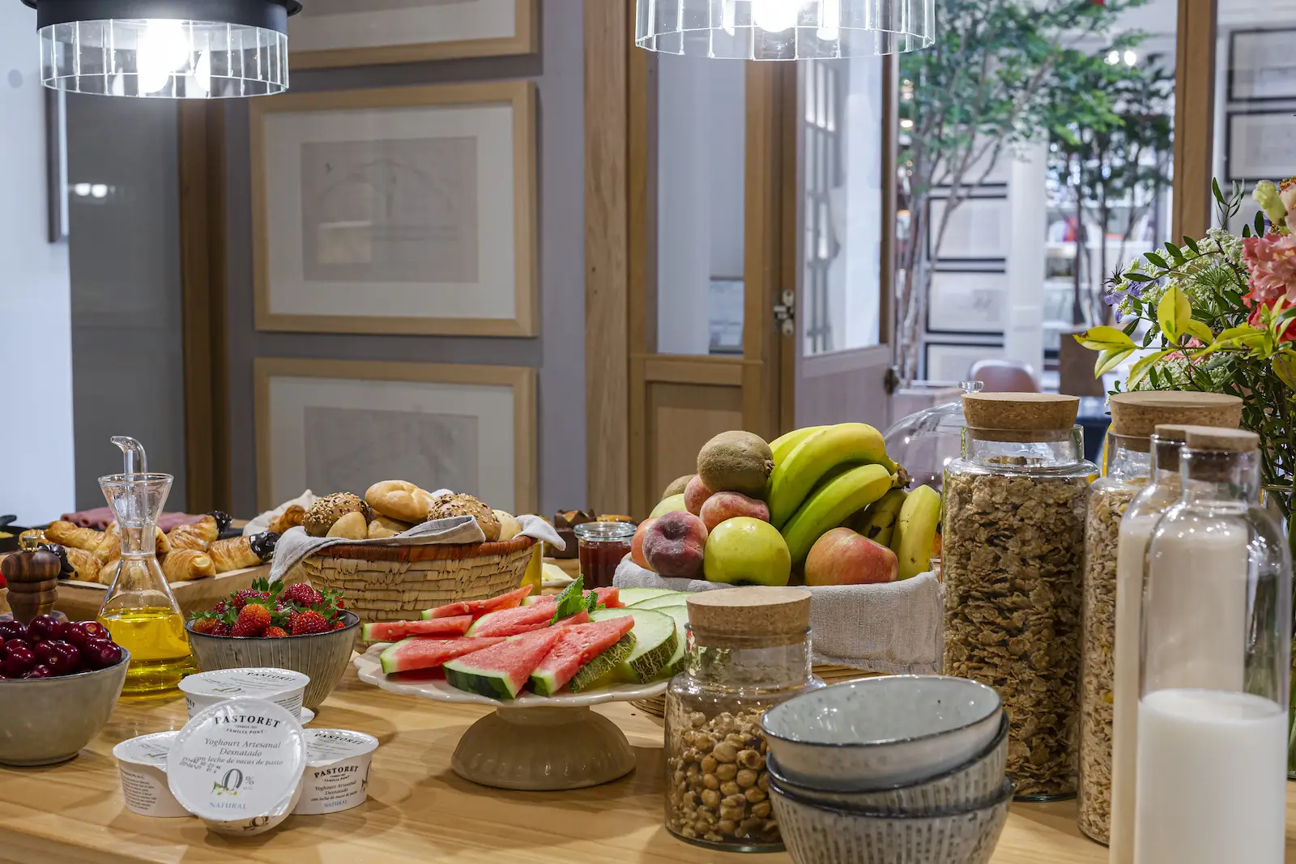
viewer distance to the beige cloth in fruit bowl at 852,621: 5.6 ft
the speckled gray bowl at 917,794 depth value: 4.2 ft
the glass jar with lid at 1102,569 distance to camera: 4.6 ft
